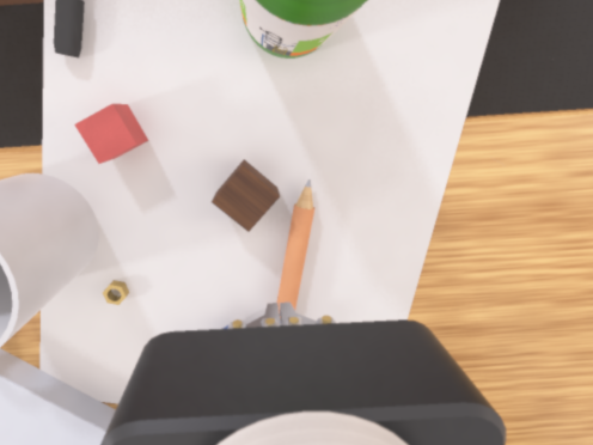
How far from the camera would you say the block near <111, 132> is? A rough figure will do. Spell it out.
=> Twenty-two centimetres
Can you tell me whether the plug near <68, 13> or the nut near <116, 298> is closer to the camera?
=> The plug
Would you say the point at <80, 141> lies more than 32 centimetres from where the camera is?
=> No
